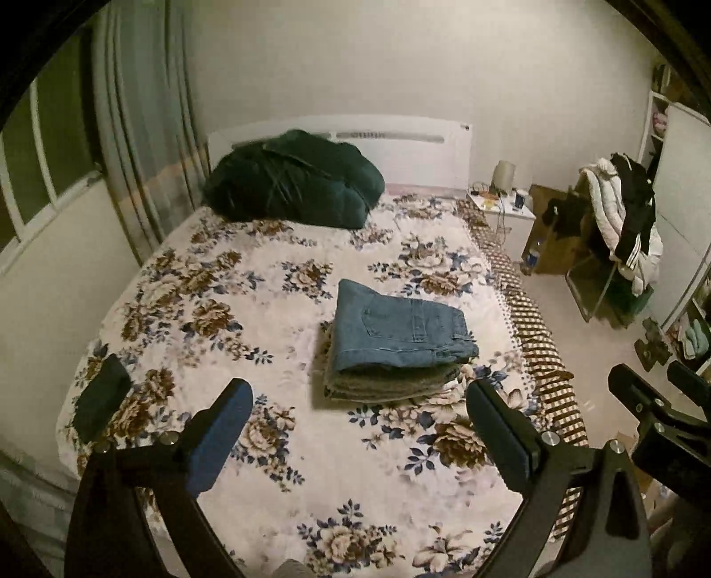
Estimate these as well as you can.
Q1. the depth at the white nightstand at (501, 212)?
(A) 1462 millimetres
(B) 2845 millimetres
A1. A

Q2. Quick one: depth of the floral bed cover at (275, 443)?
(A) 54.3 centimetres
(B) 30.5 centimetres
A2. A

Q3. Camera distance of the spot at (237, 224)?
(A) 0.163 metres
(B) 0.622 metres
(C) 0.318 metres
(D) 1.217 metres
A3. D

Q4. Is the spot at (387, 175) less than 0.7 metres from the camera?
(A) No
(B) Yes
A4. A

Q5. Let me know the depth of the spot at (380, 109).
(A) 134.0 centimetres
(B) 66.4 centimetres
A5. A

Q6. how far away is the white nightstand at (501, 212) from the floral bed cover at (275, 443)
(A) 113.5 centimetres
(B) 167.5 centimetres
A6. B

